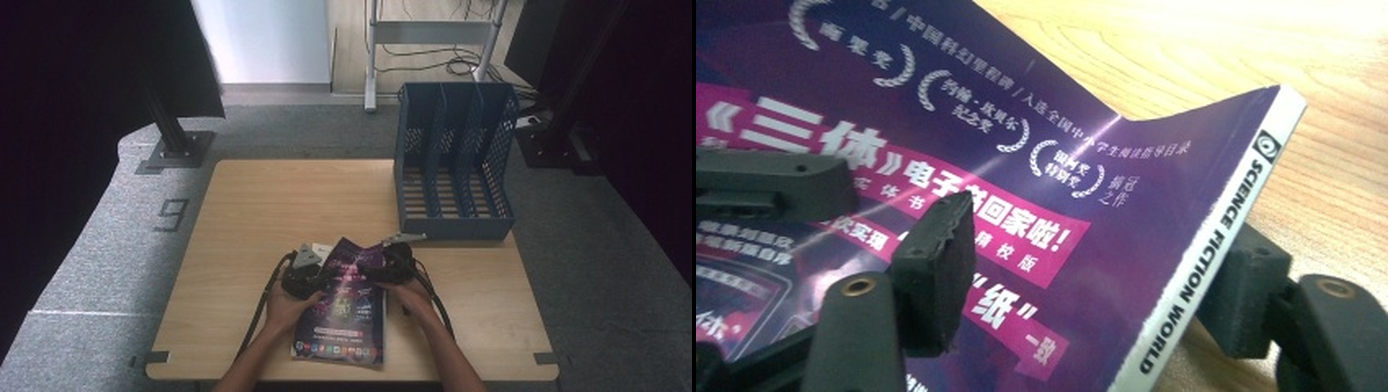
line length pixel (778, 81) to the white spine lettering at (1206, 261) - 4.7 inches.
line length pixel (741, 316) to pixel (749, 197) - 1.7 inches.
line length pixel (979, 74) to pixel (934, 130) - 1.0 inches.
